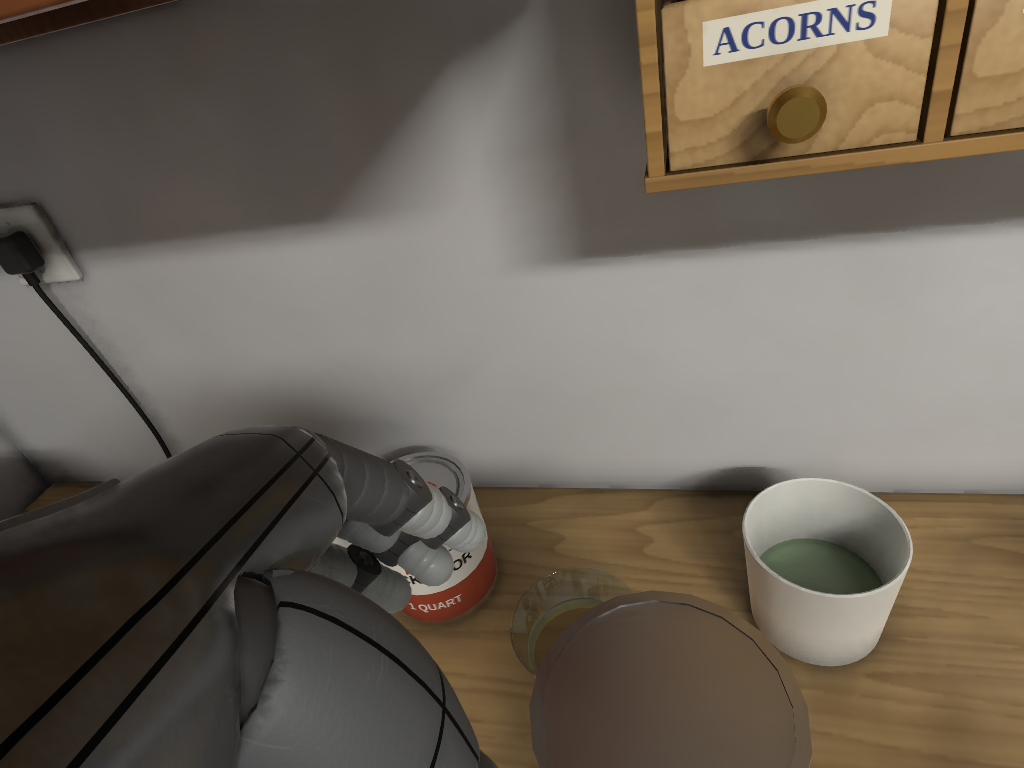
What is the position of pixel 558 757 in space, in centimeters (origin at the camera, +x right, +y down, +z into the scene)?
(1.3, 10.1, 17.1)

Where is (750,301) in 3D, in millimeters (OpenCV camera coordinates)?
(200, -69, 531)

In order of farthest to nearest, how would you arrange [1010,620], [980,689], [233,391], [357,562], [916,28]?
[233,391], [1010,620], [980,689], [916,28], [357,562]

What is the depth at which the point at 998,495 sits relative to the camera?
0.593 metres

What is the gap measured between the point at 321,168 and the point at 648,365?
13.33 inches

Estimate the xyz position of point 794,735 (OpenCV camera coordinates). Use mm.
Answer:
(73, 91, 164)

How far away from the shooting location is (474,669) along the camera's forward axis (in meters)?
0.556

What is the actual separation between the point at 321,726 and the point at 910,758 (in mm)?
523

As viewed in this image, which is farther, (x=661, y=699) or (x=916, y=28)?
(x=916, y=28)

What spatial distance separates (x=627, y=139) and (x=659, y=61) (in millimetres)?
196

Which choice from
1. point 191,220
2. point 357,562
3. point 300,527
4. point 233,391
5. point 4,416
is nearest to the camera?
point 300,527

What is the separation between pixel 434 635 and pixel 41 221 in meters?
0.562

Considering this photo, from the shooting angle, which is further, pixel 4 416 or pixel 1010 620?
pixel 4 416

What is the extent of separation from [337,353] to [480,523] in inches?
20.55

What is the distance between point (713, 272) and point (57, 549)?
1.706ft

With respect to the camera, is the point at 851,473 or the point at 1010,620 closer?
the point at 1010,620

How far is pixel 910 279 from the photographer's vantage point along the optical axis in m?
0.492

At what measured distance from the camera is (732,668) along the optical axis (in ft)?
0.593

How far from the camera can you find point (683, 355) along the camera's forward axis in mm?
576

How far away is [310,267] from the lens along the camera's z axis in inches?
23.81

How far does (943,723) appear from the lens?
0.451m

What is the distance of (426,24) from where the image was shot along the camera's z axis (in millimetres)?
455

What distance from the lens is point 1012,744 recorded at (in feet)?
1.418
